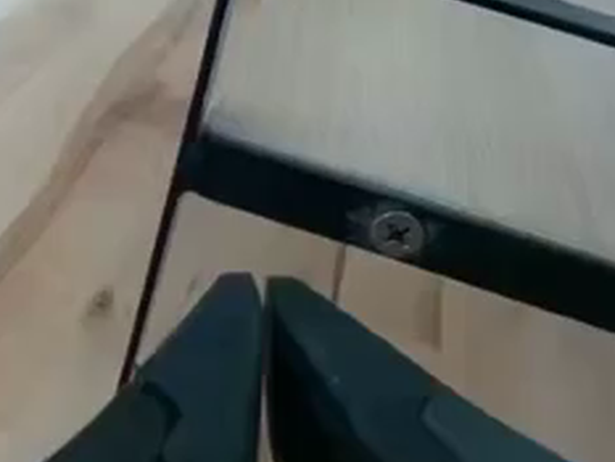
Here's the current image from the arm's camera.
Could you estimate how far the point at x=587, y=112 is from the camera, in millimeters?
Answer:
179 mm
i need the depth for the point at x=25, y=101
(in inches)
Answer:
13.7 in
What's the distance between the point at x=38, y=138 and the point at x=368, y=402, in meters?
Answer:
0.286 m
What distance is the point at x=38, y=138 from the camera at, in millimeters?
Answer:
331 mm
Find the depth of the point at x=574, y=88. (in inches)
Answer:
7.4 in
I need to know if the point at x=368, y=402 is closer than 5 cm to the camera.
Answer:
nope
